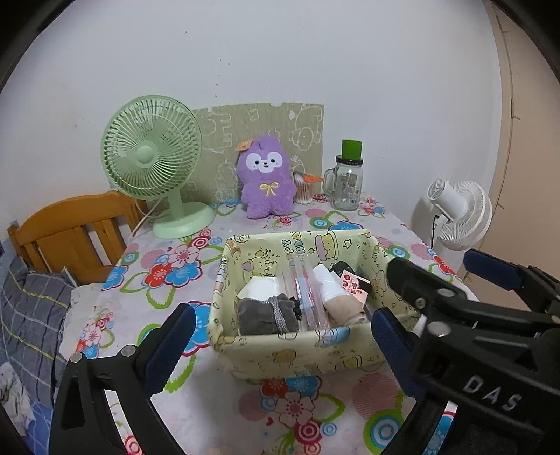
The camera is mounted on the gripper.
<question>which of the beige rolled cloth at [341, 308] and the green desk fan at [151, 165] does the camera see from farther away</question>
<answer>The green desk fan</answer>
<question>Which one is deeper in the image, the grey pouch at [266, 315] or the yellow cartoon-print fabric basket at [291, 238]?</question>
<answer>The yellow cartoon-print fabric basket</answer>
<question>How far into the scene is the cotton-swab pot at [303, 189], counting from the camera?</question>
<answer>~56.3 cm</answer>
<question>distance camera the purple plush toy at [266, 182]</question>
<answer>~49.2 cm</answer>
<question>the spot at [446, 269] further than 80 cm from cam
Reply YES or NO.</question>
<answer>NO</answer>
